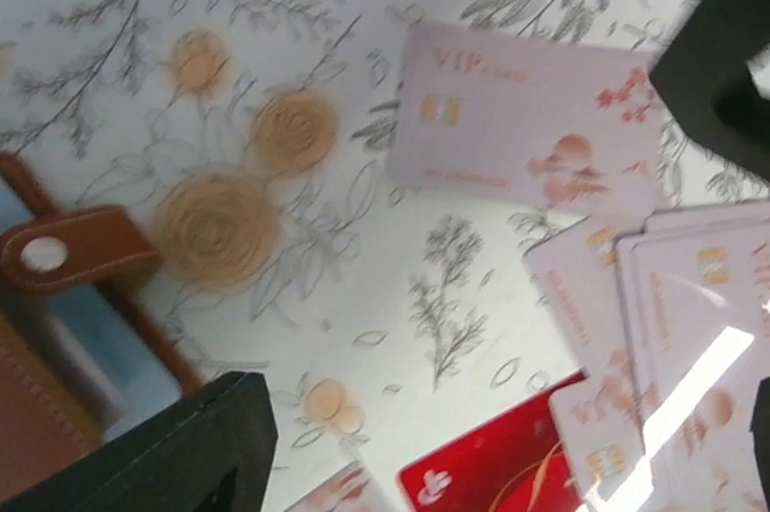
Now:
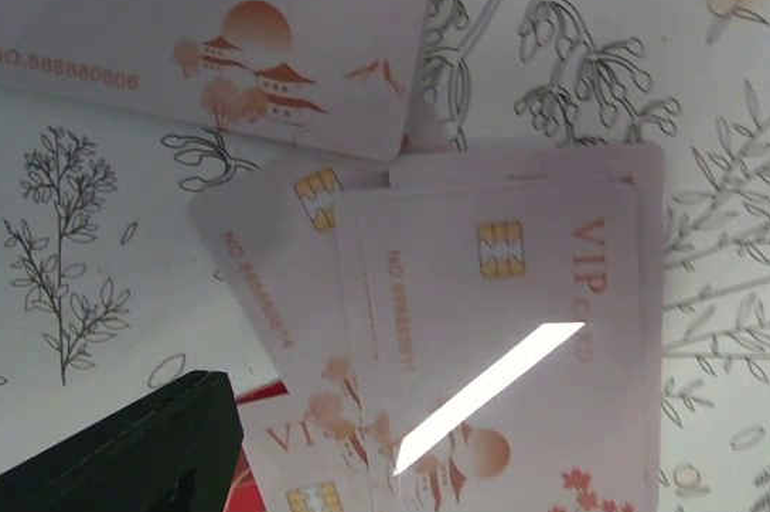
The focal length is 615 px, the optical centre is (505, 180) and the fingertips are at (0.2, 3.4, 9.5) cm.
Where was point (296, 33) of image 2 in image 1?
[594, 150]
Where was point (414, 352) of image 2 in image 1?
[668, 338]
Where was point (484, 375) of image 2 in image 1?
[710, 349]
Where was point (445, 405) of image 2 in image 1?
[689, 372]
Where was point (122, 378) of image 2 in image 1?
[476, 379]
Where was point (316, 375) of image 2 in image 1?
[605, 363]
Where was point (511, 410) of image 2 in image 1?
[729, 374]
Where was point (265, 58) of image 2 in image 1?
[577, 165]
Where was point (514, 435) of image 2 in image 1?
[733, 392]
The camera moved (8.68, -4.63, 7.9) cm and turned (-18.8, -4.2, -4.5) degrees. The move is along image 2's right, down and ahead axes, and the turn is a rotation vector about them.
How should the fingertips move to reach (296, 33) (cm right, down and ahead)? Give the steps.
Same point in image 1: (594, 150)
Lens distortion: small
Without the rotation = (594, 150) rotated by (18.8, 4.2, 4.5) degrees = (660, -55)
Shift in x = 660 - 296 = 364 px
Pixels from centre = 660 - 505 = 155 px
Depth = (focal length · move right - pixels from centre · move ahead) / shift = (615 · 8.68 - 155 · 7.9) / 364 = (5338.2 - 1224.5) / 364 = 4113.7 / 364 = 11.3 cm
Right of the camera = (x - centre x) · depth / focal length = (296 - 505) · 11.3 / 615 = -3.8 cm
Down from the camera = (y - centre y) · depth / focal length = (33 - 180) · 11.3 / 615 = -2.7 cm
From the fingertips = (right, down, depth) - fingertips = (-3.8, -2.7, 11.3) - (0.2, 3.4, 9.5) = (-4.0, -6.1, 1.8) cm
Between the fingers? no
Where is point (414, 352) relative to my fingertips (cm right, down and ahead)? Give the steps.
Same point in image 1: (668, 338)
Lens distortion: small
Without the rotation = (668, 338) rotated by (18.8, 4.2, 4.5) degrees = (706, 148)
Shift in x = 706 - 414 = 292 px
Pixels from centre = 706 - 505 = 201 px
Depth = (focal length · move right - pixels from centre · move ahead) / shift = (615 · 8.68 - 201 · 7.9) / 292 = (5338.2 - 1587.9) / 292 = 3750.3 / 292 = 12.8 cm
Right of the camera = (x - centre x) · depth / focal length = (414 - 505) · 12.8 / 615 = -1.9 cm
Down from the camera = (y - centre y) · depth / focal length = (352 - 180) · 12.8 / 615 = 3.6 cm
From the fingertips = (right, down, depth) - fingertips = (-1.9, 3.6, 12.8) - (0.2, 3.4, 9.5) = (-2.1, 0.2, 3.3) cm
Between the fingers? no
